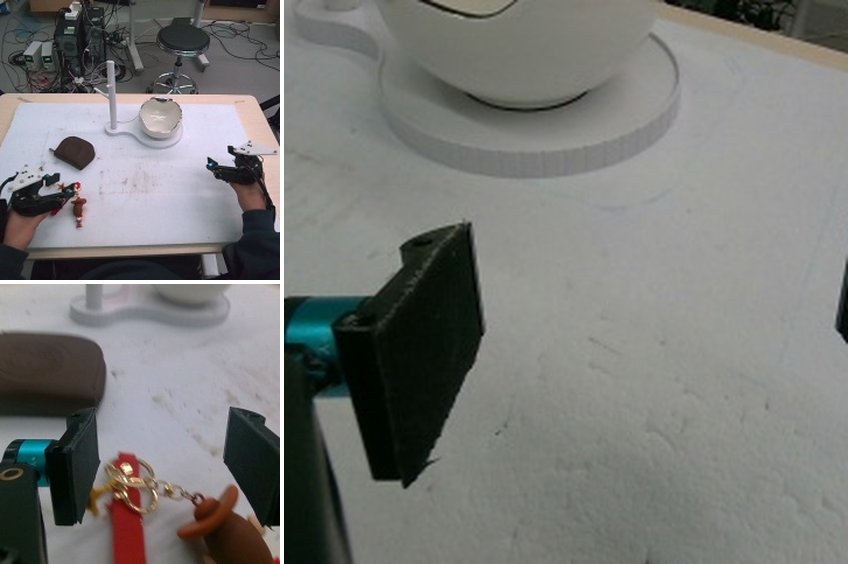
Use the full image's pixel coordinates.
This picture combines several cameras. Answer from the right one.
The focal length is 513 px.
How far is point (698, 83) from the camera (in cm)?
31.1
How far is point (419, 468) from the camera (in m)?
0.081
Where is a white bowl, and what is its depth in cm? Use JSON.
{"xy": [517, 46], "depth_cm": 20.6}
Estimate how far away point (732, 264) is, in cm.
21.4
